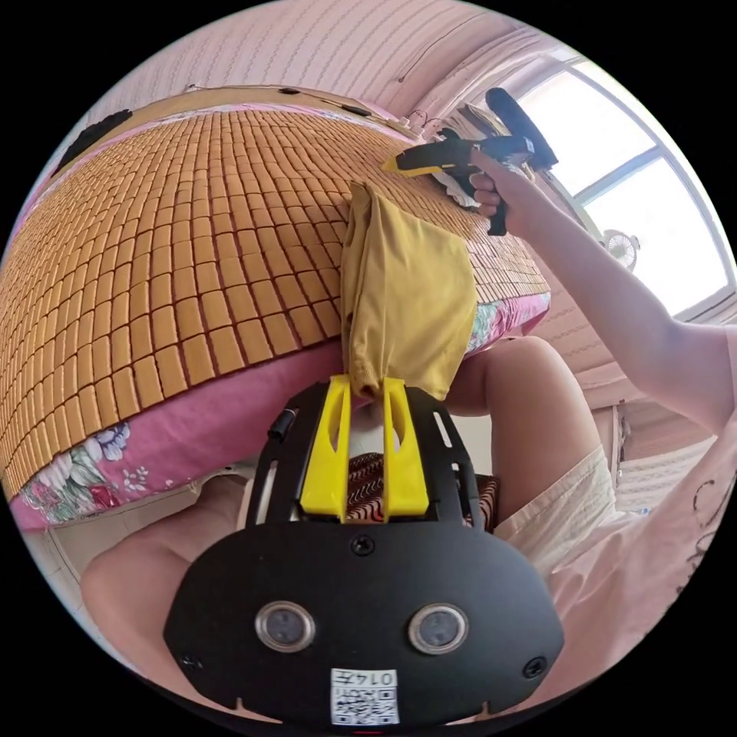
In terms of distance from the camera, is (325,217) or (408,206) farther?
(408,206)

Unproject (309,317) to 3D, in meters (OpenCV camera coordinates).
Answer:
(-0.058, -0.054, 0.191)

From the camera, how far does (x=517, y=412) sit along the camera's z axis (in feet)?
1.015

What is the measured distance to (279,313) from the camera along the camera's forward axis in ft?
0.592

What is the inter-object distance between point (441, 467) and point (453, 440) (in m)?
0.015

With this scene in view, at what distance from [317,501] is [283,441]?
30 millimetres

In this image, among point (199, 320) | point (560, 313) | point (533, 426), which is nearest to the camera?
point (199, 320)

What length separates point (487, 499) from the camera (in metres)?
0.269

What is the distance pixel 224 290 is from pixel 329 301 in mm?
102

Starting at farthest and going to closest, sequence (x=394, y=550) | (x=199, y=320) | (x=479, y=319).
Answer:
(x=479, y=319) → (x=199, y=320) → (x=394, y=550)

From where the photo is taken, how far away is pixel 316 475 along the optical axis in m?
0.068

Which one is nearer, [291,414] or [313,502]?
[313,502]

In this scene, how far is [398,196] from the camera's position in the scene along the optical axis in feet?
1.116

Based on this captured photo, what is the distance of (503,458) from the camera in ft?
1.022

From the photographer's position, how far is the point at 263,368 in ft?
0.534

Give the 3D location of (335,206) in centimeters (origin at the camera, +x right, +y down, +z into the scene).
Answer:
(-5.1, -24.1, 25.2)

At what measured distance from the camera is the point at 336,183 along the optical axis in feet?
0.877

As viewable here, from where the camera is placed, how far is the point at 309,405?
0.096 metres

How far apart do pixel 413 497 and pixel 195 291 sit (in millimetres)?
221

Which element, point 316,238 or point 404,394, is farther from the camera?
point 316,238

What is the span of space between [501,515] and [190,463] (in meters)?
0.406

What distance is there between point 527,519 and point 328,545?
1.058ft

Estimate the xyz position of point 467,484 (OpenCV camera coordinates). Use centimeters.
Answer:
(3.4, 3.8, 6.7)
